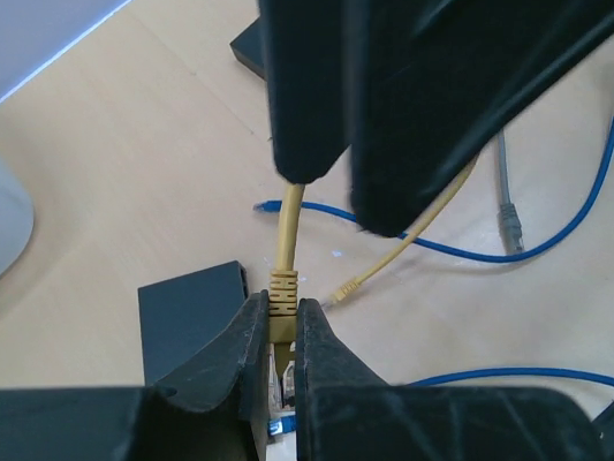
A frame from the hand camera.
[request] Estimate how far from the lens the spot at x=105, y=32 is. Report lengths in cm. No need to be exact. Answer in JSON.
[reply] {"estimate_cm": 60}
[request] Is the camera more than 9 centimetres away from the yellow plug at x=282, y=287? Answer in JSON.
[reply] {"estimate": true}
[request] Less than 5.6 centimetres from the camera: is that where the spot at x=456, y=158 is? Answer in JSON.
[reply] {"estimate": false}
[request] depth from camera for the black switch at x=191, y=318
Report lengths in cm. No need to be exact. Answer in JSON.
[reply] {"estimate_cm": 39}
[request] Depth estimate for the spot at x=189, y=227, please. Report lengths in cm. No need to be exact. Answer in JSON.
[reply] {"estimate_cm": 46}
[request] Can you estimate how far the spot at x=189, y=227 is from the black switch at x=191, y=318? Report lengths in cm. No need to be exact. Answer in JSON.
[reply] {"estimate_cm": 10}
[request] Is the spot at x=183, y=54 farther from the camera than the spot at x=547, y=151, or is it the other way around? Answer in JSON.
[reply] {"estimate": "spot at x=183, y=54"}
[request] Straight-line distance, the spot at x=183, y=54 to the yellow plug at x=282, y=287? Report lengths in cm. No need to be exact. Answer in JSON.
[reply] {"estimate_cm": 49}
